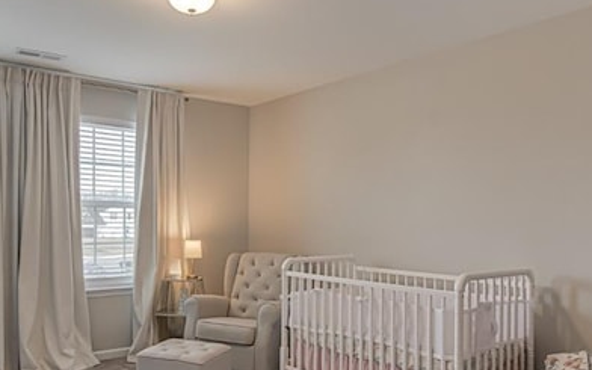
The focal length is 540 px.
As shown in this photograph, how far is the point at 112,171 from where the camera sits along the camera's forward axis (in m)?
4.90

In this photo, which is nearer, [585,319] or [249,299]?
[585,319]

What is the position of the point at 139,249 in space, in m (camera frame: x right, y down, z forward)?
(-1.45, 0.60, 4.82)

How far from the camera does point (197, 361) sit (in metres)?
3.36

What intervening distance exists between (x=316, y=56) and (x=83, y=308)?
9.34ft

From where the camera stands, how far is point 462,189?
3.83 m

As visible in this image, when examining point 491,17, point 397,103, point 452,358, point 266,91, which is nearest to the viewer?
point 452,358

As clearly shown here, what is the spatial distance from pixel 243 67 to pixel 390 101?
3.92ft

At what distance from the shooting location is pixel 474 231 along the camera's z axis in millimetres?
3742

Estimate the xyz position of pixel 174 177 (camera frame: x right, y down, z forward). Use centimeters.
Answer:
(-117, -7, 509)

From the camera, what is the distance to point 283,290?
13.0 ft

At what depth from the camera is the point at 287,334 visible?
12.9ft

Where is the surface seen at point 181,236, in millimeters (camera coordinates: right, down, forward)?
(-1104, 496, 5076)

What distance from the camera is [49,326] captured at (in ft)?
13.8

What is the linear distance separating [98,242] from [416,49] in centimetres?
315

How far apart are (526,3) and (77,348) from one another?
4.11 meters

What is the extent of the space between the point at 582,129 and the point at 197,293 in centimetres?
348

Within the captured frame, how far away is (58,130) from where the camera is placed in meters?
4.37

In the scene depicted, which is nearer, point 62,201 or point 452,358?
point 452,358

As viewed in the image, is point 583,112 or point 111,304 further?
point 111,304

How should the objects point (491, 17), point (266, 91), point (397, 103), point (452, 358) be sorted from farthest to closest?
1. point (266, 91)
2. point (397, 103)
3. point (491, 17)
4. point (452, 358)

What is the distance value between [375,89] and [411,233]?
1.21m

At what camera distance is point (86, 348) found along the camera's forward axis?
4.40 m
